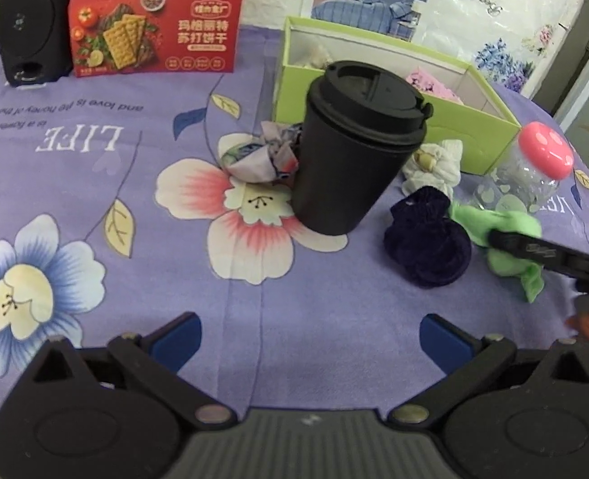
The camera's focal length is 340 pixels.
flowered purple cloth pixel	78,187
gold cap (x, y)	Can't see any gold cap.
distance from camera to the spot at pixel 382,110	18.1 cm.
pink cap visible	Yes.
